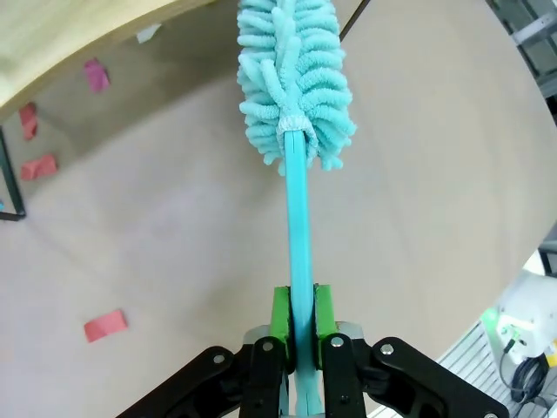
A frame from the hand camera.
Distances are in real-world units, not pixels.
Question: Point (420, 85) and point (275, 403): distance? Answer in a sentence.
Answer: The estimated distance from point (275, 403) to point (420, 85) is 39.7 cm.

Question: For point (420, 85) and point (305, 91), which is farther from the camera? Answer in a sentence.
Answer: Between point (420, 85) and point (305, 91), the object deeper in the scene is point (420, 85).

Question: how much further is point (499, 50) than point (38, 158) from the cam
Answer in a sentence.
Answer: Compared with point (38, 158), point (499, 50) is farther from the lens by 14.8 cm.

Question: In terms of distance to the camera, which is greater: point (282, 147) or point (275, 403)? Answer in a sentence.
Answer: Looking at point (282, 147) and point (275, 403), the one further back is point (282, 147).

Question: What's the z-distance of point (486, 140) from the camera? Answer in a sentence.
Answer: Seen from the camera, point (486, 140) lies at a depth of 37.6 cm.

Question: Straight-line distance, point (305, 91) to point (499, 50)? Answer in a sentence.
Answer: The distance separating point (305, 91) and point (499, 50) is roughly 50.9 cm.

